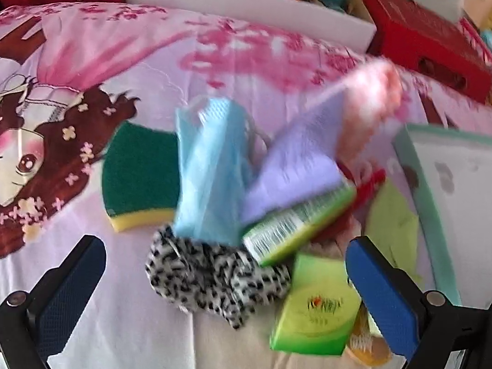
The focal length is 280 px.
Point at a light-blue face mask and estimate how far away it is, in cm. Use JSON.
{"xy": [216, 174], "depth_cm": 14.1}
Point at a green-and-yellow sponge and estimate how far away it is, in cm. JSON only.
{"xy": [141, 161], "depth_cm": 18.3}
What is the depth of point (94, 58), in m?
0.287
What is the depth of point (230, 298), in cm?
14.3
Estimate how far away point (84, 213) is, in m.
0.186
